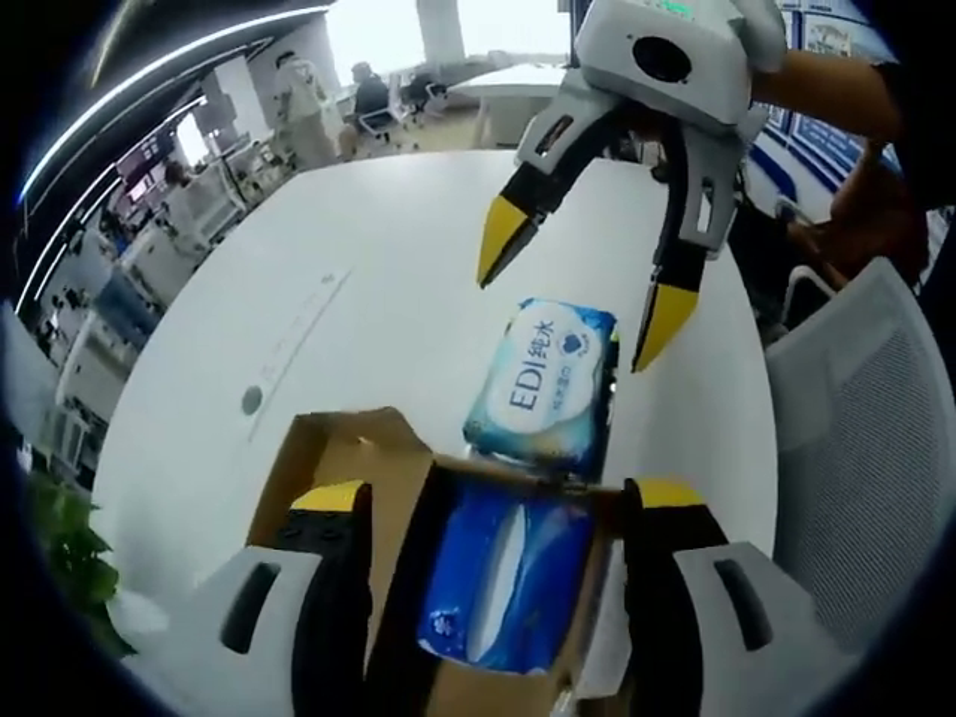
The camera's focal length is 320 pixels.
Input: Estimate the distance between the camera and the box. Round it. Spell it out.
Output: twenty-five centimetres
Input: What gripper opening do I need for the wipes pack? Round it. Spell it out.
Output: nine centimetres
